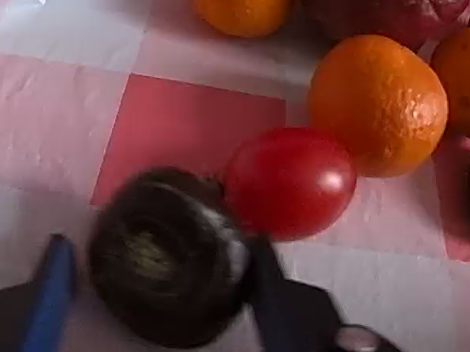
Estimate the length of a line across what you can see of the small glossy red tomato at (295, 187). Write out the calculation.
Actual size ≈ 3.1 cm
Opposite edges: (250, 142), (332, 224)
Apparent size = √((332 − 250)² + (224 − 142)²) = 116 px
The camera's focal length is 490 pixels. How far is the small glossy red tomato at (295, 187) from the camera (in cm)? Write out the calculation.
Depth = focal length × actual size / apparent size = 490 × 3.1 / 116 = 13.1 cm
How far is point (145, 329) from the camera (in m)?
0.110
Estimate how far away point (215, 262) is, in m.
0.105
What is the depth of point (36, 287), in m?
0.097
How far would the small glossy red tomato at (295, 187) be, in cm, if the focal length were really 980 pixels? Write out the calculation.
Depth = focal length × actual size / apparent size = 980 × 3.1 / 116 = 26.2 cm
